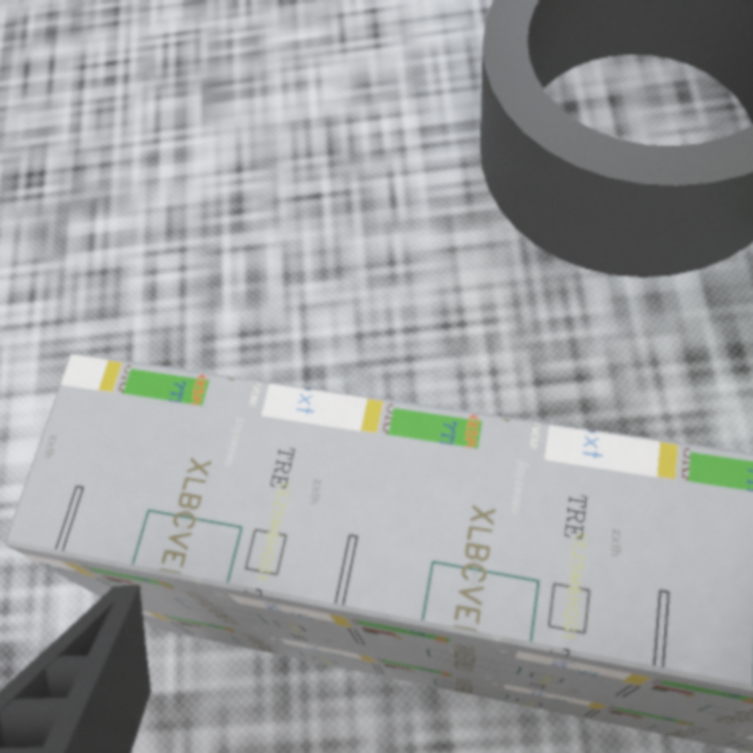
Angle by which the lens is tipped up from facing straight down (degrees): 25
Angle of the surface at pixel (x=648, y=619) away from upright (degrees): 90
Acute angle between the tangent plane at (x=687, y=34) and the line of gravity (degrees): 0
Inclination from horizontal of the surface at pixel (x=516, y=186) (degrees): 90
